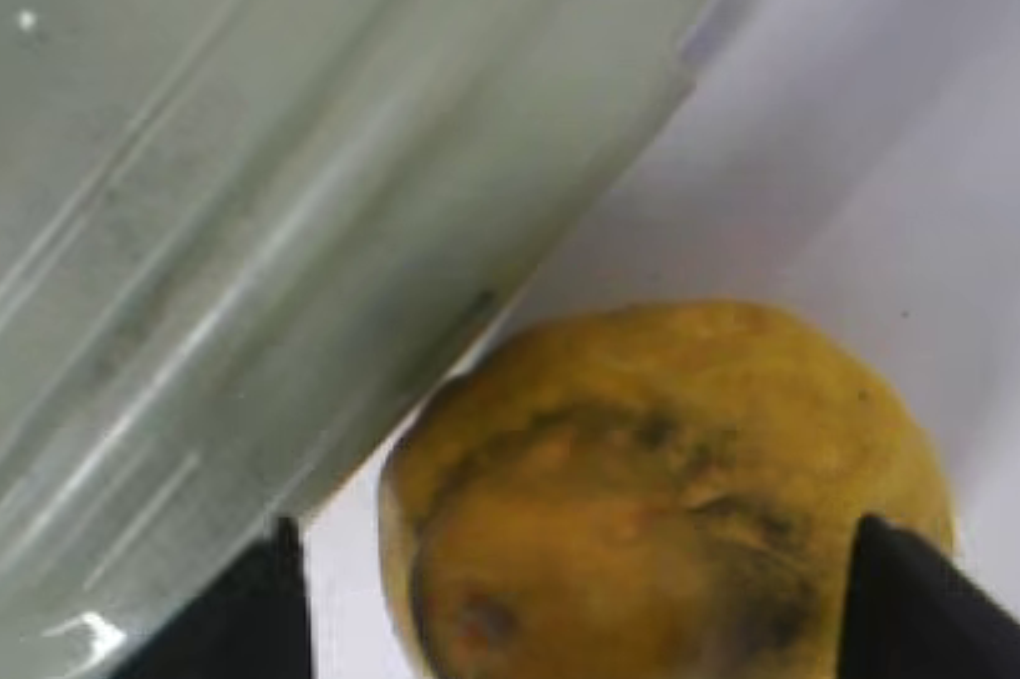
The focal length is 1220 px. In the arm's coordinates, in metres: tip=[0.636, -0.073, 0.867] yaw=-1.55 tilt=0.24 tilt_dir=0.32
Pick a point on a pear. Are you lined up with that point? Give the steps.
Pear: pixel (655, 570)
Where the gripper would land: (576, 608)
Gap right in the image ≈ 0.007 m
Gap up in the image ≈ 0.004 m
Image right, in the arm's axes = (cos(yaw), sin(yaw)) = (cos(-1.55), sin(-1.55)) = (0.021, -1.000)
Image up, in the arm's axes = (-sin(yaw), cos(yaw)) = (1.000, 0.021)
Move = gap right · image right + gap up · image up = 0.007 · (0.021, -1.000) + 0.004 · (1.000, 0.021) = (0.004, -0.007) m
New position = tip + move = (0.636, -0.073) + (0.004, -0.007) = (0.640, -0.080) m
Length of the move = √(0.004² + (-0.007)²) = 0.008 m
Lined up (within 0.02 m)? 0.008 < 0.02, so yes
